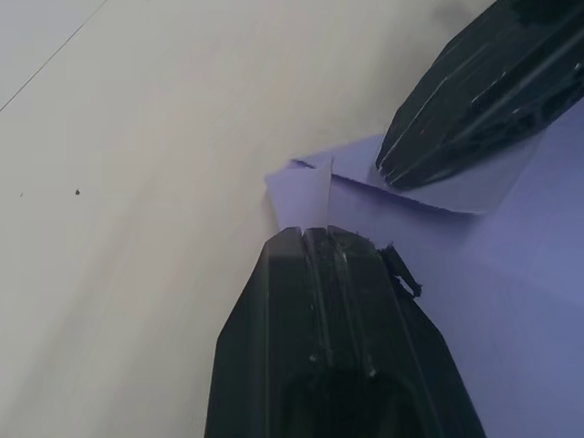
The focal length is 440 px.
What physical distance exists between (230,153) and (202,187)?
0.045ft

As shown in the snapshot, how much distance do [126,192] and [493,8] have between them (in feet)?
0.347

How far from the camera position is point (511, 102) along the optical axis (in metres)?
0.084

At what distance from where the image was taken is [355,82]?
0.449 ft

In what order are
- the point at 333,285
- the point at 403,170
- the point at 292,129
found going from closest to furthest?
the point at 333,285 < the point at 403,170 < the point at 292,129

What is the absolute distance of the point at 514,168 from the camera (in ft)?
0.323

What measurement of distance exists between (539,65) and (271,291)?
2.64 inches

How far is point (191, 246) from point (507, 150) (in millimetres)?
80

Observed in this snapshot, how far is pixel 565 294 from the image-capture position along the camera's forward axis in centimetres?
9.5

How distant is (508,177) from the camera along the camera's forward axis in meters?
0.098

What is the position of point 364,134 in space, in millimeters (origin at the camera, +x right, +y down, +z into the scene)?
(20, -24, 123)

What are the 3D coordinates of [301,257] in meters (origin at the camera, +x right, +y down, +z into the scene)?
(0.001, 0.006, 0.072)

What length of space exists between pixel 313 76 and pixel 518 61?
0.071m

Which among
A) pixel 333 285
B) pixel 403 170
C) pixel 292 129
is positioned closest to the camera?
pixel 333 285

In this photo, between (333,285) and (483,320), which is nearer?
(333,285)

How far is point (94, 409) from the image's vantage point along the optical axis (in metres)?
0.096

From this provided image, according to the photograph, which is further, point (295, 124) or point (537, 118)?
point (295, 124)

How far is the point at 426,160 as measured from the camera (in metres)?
0.091

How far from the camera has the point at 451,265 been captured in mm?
100

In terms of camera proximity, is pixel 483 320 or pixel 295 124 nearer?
pixel 483 320

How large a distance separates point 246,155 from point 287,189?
0.066ft

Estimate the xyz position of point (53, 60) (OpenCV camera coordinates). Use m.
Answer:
(-0.098, -0.065, 0.170)

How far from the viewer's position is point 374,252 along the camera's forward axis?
0.077m
